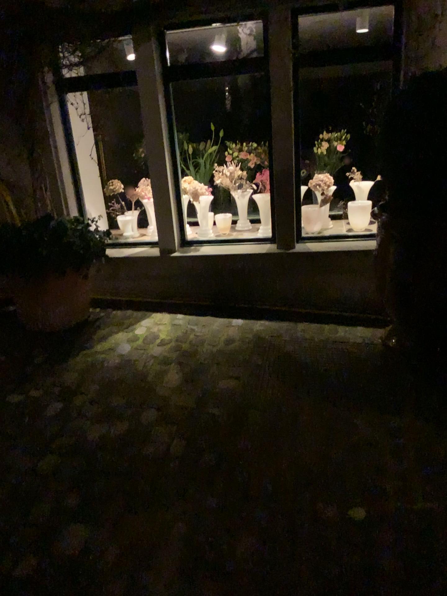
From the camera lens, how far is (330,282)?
3250 millimetres

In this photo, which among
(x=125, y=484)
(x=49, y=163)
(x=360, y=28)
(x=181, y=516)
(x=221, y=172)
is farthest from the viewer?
(x=221, y=172)

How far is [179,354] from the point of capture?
2814 mm

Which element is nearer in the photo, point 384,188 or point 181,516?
point 181,516

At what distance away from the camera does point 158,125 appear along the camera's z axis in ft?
10.4

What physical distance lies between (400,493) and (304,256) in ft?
5.70

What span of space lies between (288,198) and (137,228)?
1.25 meters

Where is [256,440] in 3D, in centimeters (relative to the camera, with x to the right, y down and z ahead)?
(14, 63, 208)

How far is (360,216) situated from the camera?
11.4ft

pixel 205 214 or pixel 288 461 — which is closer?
pixel 288 461

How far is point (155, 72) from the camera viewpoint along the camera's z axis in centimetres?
308

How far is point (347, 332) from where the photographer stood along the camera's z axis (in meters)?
3.04

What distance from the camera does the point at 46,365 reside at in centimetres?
271

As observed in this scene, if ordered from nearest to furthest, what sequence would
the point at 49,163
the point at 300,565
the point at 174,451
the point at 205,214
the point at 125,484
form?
the point at 300,565 < the point at 125,484 < the point at 174,451 < the point at 49,163 < the point at 205,214

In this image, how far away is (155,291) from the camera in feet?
11.4

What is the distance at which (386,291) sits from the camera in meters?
2.69

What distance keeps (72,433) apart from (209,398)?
643mm

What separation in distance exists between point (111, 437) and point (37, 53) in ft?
7.28

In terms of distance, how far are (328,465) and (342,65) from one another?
2330mm

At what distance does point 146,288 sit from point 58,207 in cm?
82

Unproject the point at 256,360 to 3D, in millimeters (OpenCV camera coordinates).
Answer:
(185, 383, 2729)

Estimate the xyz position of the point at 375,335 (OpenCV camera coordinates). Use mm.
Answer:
(924, 266, 3002)
